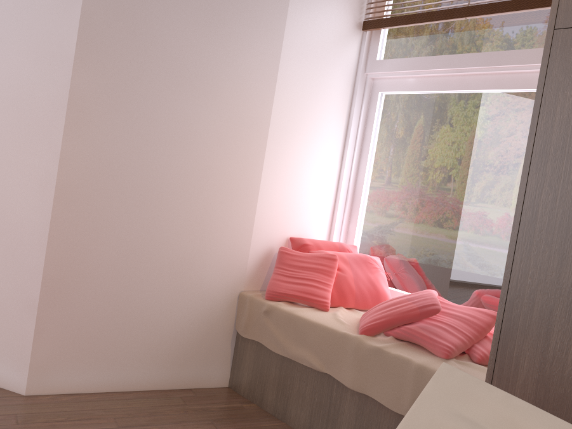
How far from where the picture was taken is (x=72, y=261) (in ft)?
8.50

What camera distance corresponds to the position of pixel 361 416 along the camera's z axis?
2.38 m

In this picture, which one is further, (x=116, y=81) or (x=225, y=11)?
(x=225, y=11)

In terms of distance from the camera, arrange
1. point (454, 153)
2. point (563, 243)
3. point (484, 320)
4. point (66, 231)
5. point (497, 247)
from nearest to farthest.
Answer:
point (563, 243) → point (484, 320) → point (66, 231) → point (497, 247) → point (454, 153)

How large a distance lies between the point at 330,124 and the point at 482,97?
86 cm

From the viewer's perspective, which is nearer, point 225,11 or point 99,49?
point 99,49

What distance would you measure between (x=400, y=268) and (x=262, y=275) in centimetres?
78

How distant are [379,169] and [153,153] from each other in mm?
1344

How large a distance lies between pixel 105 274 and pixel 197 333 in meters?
0.58

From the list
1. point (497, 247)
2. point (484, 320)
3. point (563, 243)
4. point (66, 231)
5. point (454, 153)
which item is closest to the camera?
point (563, 243)

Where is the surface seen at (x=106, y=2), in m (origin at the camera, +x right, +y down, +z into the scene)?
(-0.81, -0.95, 2.52)

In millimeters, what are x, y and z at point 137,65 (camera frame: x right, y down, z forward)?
(-692, -694, 2620)

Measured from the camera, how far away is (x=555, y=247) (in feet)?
6.07

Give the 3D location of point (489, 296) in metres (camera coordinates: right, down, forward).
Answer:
(1.00, 0.40, 2.76)

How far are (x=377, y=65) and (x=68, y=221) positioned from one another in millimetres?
1928

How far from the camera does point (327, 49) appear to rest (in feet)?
10.4

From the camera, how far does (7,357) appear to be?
2594mm

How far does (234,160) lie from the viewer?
2.91 m

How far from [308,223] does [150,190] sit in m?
0.98

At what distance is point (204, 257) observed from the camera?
114 inches

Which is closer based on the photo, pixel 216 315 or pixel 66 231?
pixel 66 231

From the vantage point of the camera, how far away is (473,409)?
125 centimetres

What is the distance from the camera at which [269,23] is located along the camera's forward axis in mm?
2912
